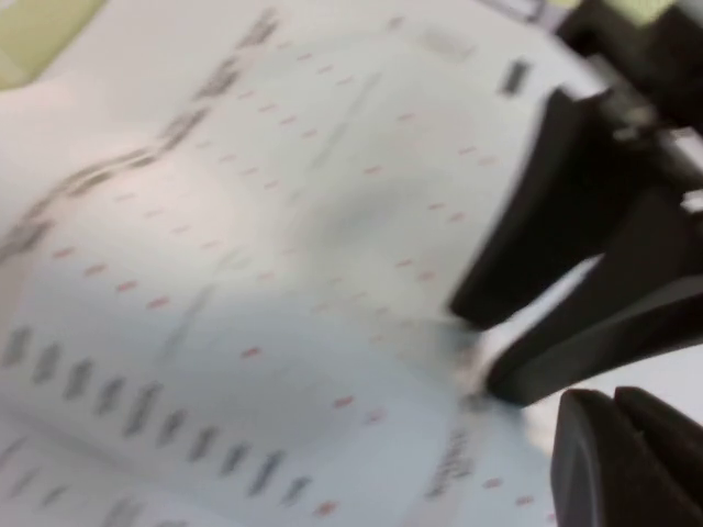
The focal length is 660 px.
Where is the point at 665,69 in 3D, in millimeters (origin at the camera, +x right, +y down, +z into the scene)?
(68, -45, 143)

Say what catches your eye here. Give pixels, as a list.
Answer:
- page (275, 275)

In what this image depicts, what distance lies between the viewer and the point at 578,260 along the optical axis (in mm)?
201

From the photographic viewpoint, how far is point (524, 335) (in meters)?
0.18

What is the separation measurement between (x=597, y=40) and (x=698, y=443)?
0.344ft

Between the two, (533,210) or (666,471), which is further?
(533,210)

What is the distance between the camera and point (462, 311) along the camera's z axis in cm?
21.1

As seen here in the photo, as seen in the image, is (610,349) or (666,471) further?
(610,349)

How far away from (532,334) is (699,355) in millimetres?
100

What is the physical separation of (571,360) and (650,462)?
97 millimetres

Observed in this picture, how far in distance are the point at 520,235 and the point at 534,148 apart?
2.4 centimetres

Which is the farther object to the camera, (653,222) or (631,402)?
(653,222)

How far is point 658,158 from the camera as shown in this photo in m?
0.17

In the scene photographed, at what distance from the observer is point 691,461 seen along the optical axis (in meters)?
0.08

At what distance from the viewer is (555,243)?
194 millimetres

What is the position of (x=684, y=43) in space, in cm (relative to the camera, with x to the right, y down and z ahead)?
(7.0, -4.9, 13.9)

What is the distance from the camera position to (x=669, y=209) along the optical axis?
0.482 ft

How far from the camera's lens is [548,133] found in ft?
0.59
